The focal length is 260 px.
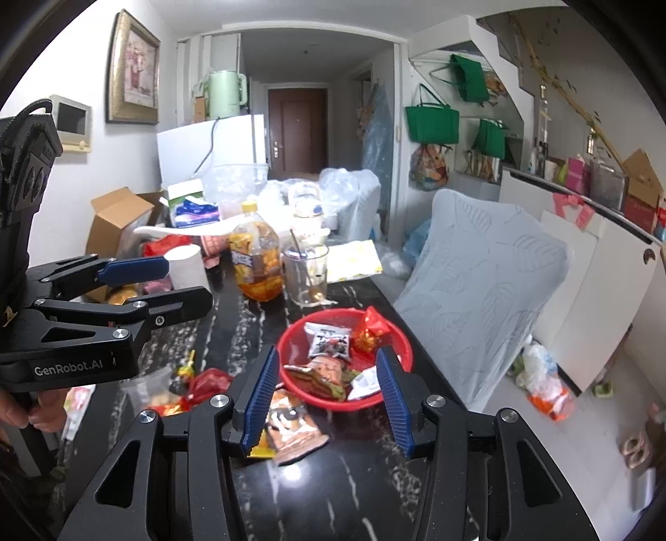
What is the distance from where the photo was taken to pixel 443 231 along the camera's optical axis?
0.646m

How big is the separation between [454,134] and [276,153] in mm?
2708

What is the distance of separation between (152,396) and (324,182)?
2.682 ft

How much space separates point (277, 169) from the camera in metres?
3.598

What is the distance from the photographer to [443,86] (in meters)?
1.506

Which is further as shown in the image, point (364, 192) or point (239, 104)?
point (239, 104)

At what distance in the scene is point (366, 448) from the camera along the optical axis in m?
0.257

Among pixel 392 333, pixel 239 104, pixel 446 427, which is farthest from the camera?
pixel 239 104

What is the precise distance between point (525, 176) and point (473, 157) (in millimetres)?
962

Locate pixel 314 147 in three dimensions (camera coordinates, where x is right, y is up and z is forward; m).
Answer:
(-0.207, 2.117, 3.568)

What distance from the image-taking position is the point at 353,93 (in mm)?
2606

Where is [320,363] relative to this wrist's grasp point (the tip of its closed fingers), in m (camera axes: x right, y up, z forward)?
(-0.010, -0.060, 0.173)

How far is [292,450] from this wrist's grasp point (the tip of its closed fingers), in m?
0.189

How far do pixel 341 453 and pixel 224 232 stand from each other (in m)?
0.476

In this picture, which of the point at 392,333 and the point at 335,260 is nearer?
the point at 392,333

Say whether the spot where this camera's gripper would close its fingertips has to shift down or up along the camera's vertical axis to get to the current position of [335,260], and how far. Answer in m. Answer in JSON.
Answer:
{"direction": "up", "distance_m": 0.090}

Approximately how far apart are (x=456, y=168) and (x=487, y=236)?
6.137 ft

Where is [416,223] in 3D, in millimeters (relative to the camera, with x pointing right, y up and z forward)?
(762, 524, 2082)

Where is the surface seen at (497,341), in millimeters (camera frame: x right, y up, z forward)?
(370, -126, 463)

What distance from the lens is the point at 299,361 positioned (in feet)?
1.166

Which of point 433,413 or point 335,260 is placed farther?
point 335,260

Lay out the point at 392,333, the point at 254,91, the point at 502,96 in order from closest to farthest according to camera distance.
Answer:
the point at 392,333 → the point at 502,96 → the point at 254,91

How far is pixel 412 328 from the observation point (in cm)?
68.4

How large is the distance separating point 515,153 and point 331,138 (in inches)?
101.83

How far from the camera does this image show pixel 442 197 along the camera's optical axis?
639 mm

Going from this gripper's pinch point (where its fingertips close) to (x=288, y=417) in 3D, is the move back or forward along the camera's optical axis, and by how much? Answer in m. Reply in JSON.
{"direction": "forward", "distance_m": 0.146}

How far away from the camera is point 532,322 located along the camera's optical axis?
0.400 m
